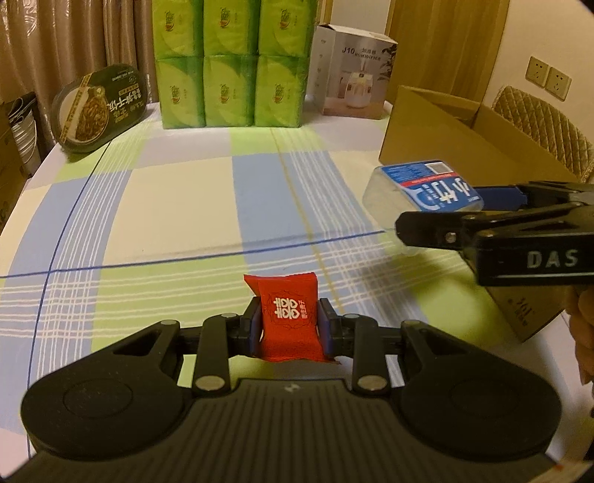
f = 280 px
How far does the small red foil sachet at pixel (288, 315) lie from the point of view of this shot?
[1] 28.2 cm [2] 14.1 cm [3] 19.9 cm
[2]
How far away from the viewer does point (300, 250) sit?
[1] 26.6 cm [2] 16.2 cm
[1]
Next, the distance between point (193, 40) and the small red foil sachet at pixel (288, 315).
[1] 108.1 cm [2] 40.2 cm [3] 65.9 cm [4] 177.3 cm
[2]
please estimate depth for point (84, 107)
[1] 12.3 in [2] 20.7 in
[1]
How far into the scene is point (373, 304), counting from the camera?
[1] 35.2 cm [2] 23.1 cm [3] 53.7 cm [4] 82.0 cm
[2]
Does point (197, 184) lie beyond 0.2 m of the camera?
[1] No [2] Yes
[2]
